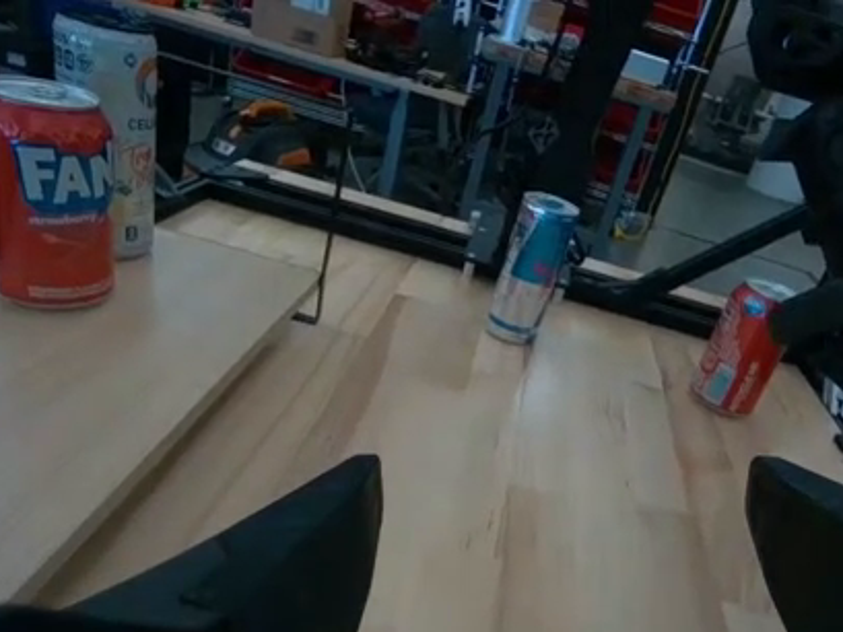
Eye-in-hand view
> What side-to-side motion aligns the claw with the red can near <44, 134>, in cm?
I'd say 26 centimeters left.
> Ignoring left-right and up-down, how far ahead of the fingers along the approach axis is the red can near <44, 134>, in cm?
Approximately 27 centimeters.
